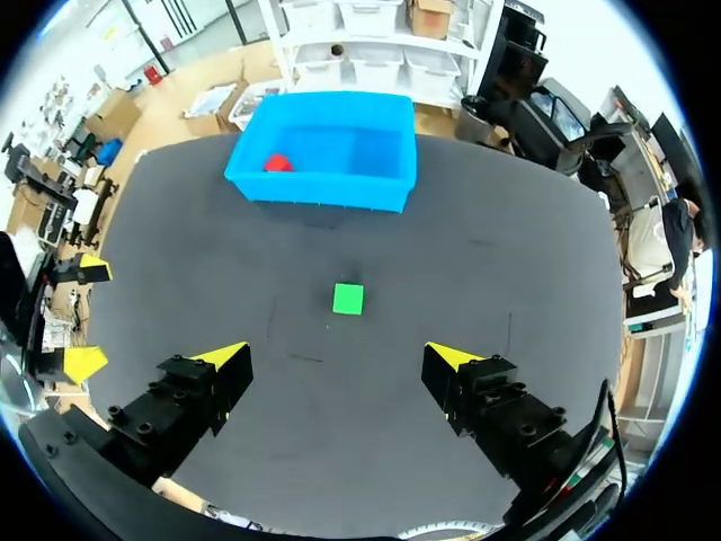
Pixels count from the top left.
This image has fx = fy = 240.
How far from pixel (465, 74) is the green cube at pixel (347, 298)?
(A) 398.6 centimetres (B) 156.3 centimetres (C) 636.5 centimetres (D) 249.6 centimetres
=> B
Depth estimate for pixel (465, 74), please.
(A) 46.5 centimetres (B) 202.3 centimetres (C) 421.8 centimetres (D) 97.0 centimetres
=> D
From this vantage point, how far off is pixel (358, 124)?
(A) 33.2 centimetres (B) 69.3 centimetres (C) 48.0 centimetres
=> A
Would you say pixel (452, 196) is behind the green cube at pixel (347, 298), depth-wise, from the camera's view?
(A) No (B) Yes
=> B
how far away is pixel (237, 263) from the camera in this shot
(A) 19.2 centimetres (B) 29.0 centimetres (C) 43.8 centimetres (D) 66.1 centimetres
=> B
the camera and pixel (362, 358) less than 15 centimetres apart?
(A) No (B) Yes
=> A
